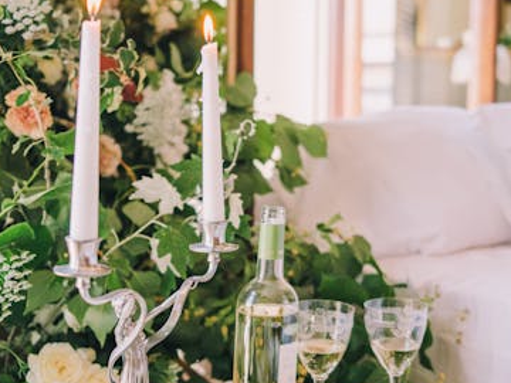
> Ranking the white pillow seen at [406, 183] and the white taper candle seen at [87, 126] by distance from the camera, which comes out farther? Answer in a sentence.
The white pillow is further.
